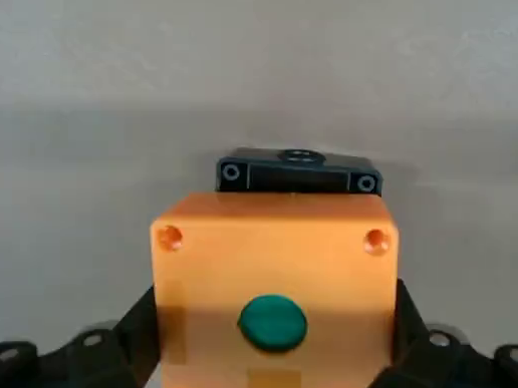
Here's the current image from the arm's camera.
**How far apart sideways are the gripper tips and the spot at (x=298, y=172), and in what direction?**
0.6 cm right

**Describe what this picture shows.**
An orange box with a round green button sits between black gripper fingers, with a black object just behind it on a plain grey surface.

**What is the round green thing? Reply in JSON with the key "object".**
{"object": "button"}

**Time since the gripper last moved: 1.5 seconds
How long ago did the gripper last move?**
The gripper last moved 1.5 seconds ago.

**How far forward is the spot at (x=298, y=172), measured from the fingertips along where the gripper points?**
1.1 cm

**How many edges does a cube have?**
A cube has 12 edges.

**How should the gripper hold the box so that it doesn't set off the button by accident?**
Grip its sides, avoiding the button.

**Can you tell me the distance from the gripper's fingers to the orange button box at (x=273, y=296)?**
3.4 cm

